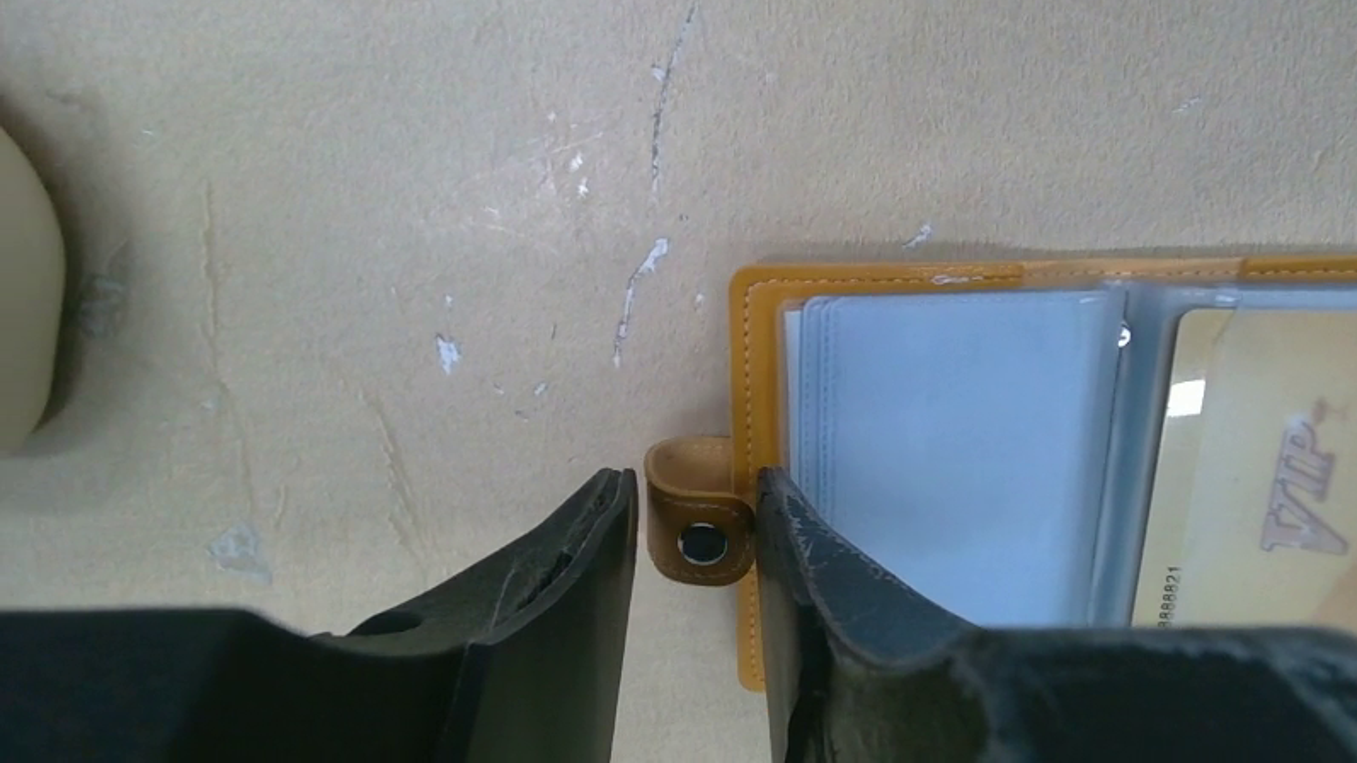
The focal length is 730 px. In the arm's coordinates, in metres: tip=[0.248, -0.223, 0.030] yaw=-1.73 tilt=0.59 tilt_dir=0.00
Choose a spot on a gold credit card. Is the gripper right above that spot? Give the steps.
Gold credit card: pixel (1296, 508)
Spot straight below the gripper: (694, 484)
Error right in the picture ≈ 0.121 m
Error up in the picture ≈ -0.003 m
Picture right, in the arm's axes = (cos(yaw), sin(yaw)) = (cos(-1.73), sin(-1.73)) = (-0.159, -0.987)
Picture up, in the arm's axes = (-sin(yaw), cos(yaw)) = (0.987, -0.159)
Move = error right × picture right + error up × picture up = 0.121 × (-0.159, -0.987) + (-0.003) × (0.987, -0.159) = (-0.022, -0.119) m
Goal = tip + move = (0.248, -0.223) + (-0.022, -0.119) = (0.226, -0.342) m
Distance to move = √((-0.022)² + (-0.119)²) = 0.121 m
Lined up (within 0.02 m)? 0.121 ≥ 0.02, so no
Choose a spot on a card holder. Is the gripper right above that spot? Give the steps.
Card holder: pixel (809, 304)
Spot straight below the gripper: (694, 484)
Error right in the picture ≈ 0.023 m
Error up in the picture ≈ 0.036 m
Picture right, in the arm's axes = (cos(yaw), sin(yaw)) = (cos(-1.73), sin(-1.73)) = (-0.159, -0.987)
Picture up, in the arm's axes = (-sin(yaw), cos(yaw)) = (0.987, -0.159)
Move = error right × picture right + error up × picture up = 0.023 × (-0.159, -0.987) + 0.036 × (0.987, -0.159) = (0.032, -0.028) m
Goal = tip + move = (0.248, -0.223) + (0.032, -0.028) = (0.280, -0.251) m
Distance to move = √(0.032² + (-0.028)²) = 0.043 m
Lined up (within 0.02 m)? 0.043 ≥ 0.02, so no
